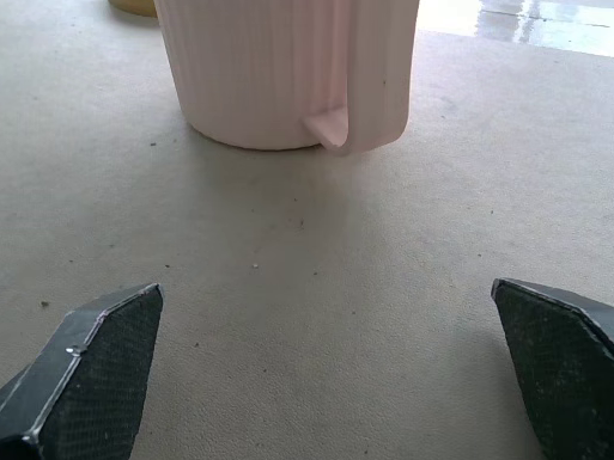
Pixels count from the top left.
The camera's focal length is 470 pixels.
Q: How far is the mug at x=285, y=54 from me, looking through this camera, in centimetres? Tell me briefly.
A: Depth: 13.6 cm.
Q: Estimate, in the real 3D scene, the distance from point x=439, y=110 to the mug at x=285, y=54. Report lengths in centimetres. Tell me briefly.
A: Just about 7.5 cm.
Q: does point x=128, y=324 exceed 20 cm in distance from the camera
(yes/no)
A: no
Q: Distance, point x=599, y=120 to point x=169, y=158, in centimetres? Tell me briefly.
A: It's about 15.8 cm.
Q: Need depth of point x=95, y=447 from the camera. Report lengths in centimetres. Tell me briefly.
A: The depth is 6.5 cm.
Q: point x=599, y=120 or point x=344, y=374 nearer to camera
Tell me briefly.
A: Point x=344, y=374 is closer to the camera.
